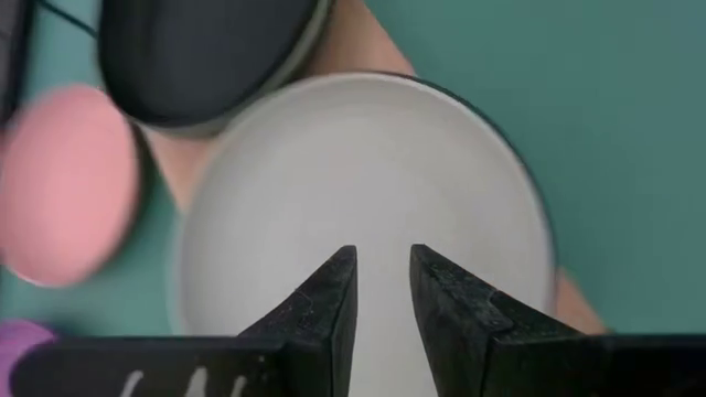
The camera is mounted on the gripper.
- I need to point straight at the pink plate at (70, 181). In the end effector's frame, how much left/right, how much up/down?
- left: 300mm / down: 47mm
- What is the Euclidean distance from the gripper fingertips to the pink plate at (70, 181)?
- 391mm
